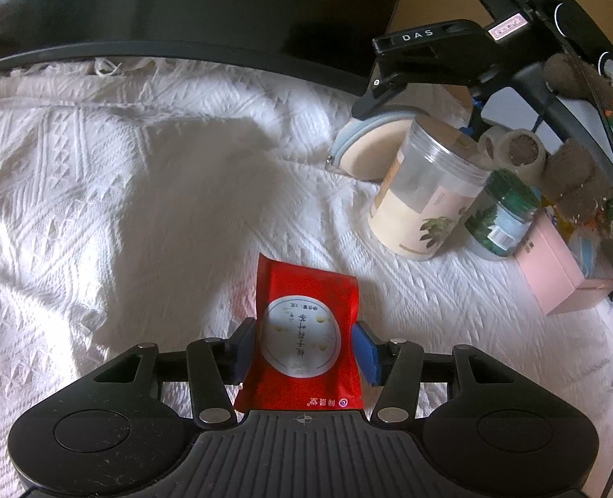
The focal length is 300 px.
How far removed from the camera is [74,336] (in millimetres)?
107

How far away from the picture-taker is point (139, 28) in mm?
192

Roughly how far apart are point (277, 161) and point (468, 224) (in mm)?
197

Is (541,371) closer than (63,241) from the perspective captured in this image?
No

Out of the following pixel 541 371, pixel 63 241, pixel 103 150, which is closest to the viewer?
pixel 63 241

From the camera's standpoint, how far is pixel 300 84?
29.5 cm

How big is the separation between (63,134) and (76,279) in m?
0.126

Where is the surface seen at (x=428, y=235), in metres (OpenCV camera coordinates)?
(0.094, -0.011, 0.222)

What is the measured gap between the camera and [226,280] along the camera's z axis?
7.11 inches

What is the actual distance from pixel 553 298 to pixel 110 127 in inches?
17.25

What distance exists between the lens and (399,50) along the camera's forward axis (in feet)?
0.539

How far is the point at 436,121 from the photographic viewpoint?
0.689 ft

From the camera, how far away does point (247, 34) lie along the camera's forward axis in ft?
0.682

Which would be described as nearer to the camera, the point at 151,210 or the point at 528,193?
the point at 151,210

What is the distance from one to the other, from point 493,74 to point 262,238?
212 mm

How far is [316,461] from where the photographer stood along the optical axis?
4.6 cm

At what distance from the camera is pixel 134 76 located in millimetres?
248

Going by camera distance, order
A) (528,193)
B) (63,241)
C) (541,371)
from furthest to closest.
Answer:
(528,193)
(541,371)
(63,241)

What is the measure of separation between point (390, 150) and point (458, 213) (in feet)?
0.267

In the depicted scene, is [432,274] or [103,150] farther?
[432,274]

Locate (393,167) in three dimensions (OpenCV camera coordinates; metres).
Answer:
(0.065, -0.061, 0.215)

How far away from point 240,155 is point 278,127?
0.063 metres

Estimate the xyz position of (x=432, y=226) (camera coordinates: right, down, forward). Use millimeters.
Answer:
(95, -18, 215)
